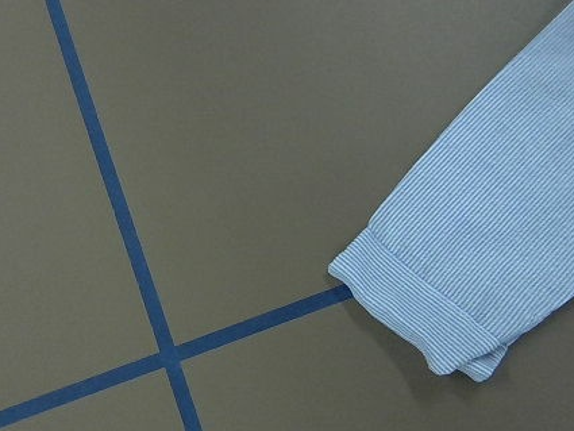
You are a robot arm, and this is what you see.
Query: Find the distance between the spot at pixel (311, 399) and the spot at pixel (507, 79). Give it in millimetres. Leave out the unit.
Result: 252
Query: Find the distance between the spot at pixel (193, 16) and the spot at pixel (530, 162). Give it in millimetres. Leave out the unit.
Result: 251
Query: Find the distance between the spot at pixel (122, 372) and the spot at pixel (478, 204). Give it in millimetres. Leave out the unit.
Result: 254
